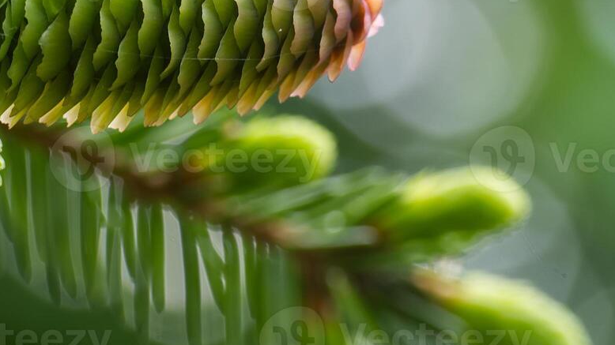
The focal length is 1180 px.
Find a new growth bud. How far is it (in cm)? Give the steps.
Location: (452, 210)
Edges: (377, 226), (525, 193)
Size in pixels = √((525 - 377)² + (226 - 193)²) = 152 px
Real size ≈ 2.4 cm
Depth = focal length × real size / size in pixels = 1180 × 2.4 / 152 = 18.6 cm
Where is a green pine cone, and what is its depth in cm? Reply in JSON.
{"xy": [158, 14], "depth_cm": 13.3}
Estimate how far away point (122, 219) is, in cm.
18.5
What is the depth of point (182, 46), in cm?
13.4
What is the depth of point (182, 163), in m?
0.183
